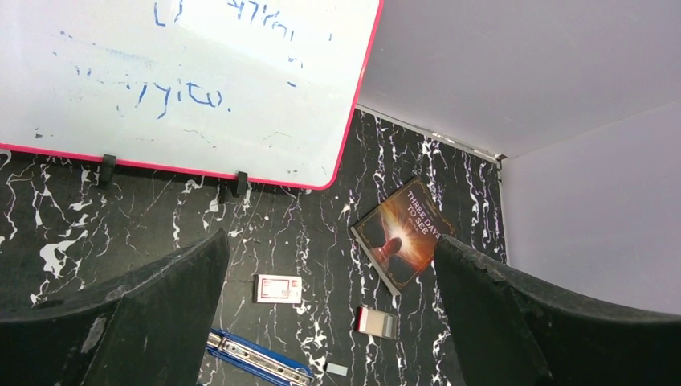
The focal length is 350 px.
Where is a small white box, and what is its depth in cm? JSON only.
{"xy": [277, 289], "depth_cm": 50.1}
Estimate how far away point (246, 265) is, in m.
0.50
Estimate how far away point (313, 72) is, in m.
0.47
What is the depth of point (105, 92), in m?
0.38
